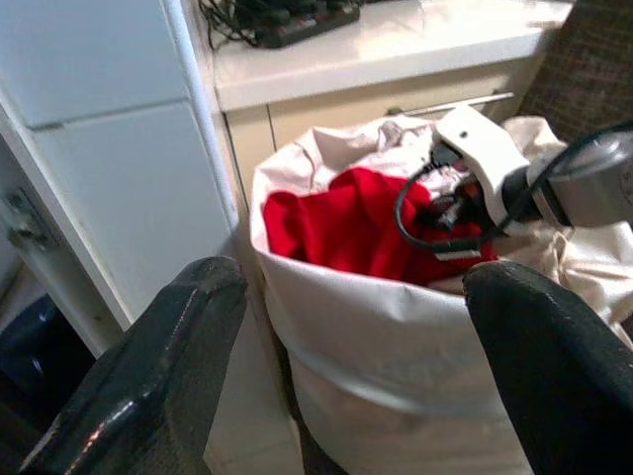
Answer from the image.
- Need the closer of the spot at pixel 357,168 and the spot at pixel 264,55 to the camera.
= spot at pixel 357,168
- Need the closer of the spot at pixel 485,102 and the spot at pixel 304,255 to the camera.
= spot at pixel 304,255
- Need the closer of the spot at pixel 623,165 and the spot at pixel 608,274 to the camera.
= spot at pixel 623,165
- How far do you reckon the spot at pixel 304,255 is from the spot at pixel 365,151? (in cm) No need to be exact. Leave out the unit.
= 17
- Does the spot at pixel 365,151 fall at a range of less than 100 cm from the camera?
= yep
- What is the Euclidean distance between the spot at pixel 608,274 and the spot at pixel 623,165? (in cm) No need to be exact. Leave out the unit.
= 10
